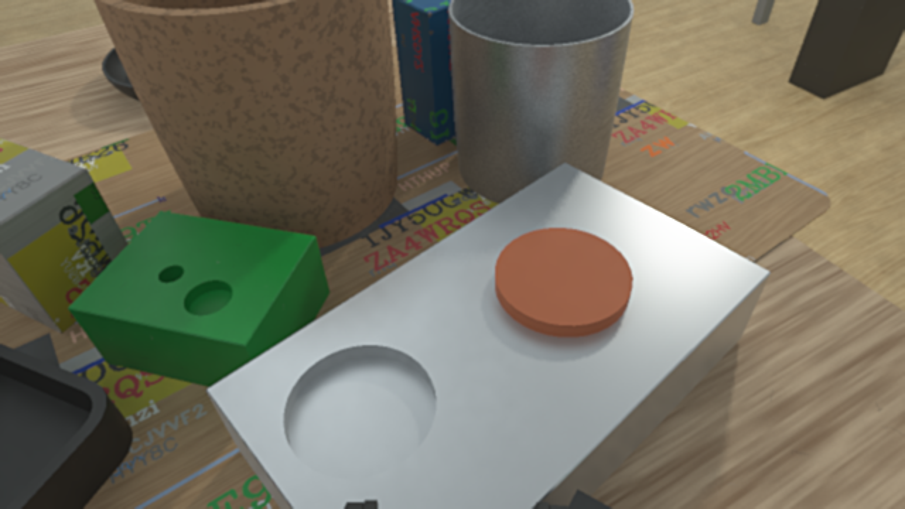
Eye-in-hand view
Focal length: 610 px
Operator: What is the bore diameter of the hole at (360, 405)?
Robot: 4.7 cm
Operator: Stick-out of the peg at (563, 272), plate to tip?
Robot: 0.6 cm
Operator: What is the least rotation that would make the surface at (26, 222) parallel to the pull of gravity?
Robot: 0°
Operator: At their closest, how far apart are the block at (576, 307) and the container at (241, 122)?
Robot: 6.3 cm
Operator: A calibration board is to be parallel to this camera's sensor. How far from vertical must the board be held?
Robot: 44°
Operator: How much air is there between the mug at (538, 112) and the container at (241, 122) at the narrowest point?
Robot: 2.7 cm
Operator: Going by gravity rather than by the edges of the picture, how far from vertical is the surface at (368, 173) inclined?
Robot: 4°
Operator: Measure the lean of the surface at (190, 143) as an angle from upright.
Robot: 3°
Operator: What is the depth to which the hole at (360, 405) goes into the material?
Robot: 0.6 cm
